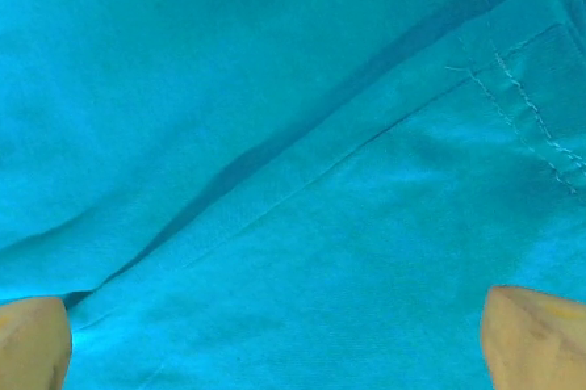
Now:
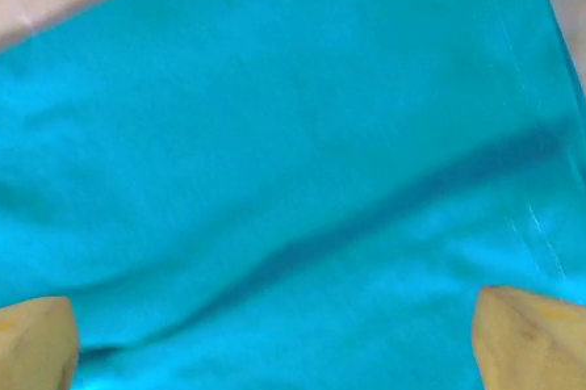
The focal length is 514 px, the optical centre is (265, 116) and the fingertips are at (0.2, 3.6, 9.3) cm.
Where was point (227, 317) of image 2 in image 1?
[183, 247]
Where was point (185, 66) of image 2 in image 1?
out of view
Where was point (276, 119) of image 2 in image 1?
[211, 14]
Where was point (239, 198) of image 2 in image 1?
[183, 112]
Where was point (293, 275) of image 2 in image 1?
[248, 191]
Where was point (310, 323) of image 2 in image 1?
[270, 244]
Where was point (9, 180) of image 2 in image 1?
out of view
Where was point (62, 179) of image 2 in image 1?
[9, 119]
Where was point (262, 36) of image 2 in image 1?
out of view
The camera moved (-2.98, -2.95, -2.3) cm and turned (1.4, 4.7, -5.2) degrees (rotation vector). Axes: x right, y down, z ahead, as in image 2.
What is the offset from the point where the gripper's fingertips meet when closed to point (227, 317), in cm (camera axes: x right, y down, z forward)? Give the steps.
Same point in image 1: (183, 247)
Lens distortion: small
With the camera's turn undone = (183, 247) rotated by (-1.4, -4.7, 5.2) degrees = (126, 253)
Disparity in x = 126 - 227 = -101 px
Pixels from centre = 126 - 265 = -139 px
Depth = (focal length · move right - pixels from centre · move ahead) / disparity = (514 · (-2.98) - (-139) · (-2.3)) / (-101) = (-1531.72 - 319.7) / (-101) = -1851.42 / (-101) = 18.3 cm
Right of the camera = (x - centre x) · depth / focal length = (227 - 265) · 18.3 / 514 = -1.4 cm
Down from the camera = (y - centre y) · depth / focal length = (317 - 116) · 18.3 / 514 = 7.2 cm
Offset = (right, down, depth) - fingertips = (-1.4, 7.2, 18.3) - (0.2, 3.6, 9.3) = (-1.6, 3.6, 9.0) cm
Between the fingers? no
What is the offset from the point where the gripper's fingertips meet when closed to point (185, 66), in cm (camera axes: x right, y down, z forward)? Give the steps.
Same point in image 1: out of view, so can't triangulate
Depth ≈ 17.8 cm
Right of the camera = (x - centre x) · depth / focal length = (185 - 265) · 17.8 / 514 = -2.8 cm
Down from the camera = (y - centre y) · depth / focal length = (66 - 116) · 17.8 / 514 = -1.7 cm
Offset = (right, down, depth) - fingertips = (-2.8, -1.7, 17.8) - (0.2, 3.6, 9.3) = (-3.0, -5.3, 8.5) cm
Between the fingers? no
